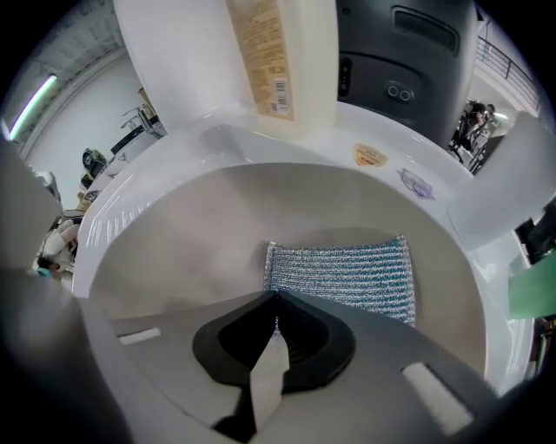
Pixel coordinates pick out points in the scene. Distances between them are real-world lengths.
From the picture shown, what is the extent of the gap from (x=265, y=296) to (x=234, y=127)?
0.843 feet

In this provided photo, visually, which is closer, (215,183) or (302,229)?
(215,183)

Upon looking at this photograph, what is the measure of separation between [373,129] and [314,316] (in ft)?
0.669

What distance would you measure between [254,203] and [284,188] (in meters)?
0.031

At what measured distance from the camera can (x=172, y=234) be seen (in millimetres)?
100

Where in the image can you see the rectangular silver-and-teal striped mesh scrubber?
(342, 269)

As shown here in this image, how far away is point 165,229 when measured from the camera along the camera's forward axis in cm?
9.6

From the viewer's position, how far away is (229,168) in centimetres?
10.4

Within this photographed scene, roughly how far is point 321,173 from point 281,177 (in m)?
0.034

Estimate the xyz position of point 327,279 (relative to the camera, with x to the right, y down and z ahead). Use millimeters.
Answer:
(49, 55, 121)

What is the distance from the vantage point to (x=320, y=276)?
0.402 ft

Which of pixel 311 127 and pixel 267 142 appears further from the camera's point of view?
pixel 267 142

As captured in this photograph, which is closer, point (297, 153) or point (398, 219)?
point (398, 219)

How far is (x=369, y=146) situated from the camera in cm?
11.7

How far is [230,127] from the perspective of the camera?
19.8 centimetres

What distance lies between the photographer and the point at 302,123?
117 mm

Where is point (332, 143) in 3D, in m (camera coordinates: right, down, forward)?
(0.059, -0.090, 0.125)

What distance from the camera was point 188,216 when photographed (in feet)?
0.345
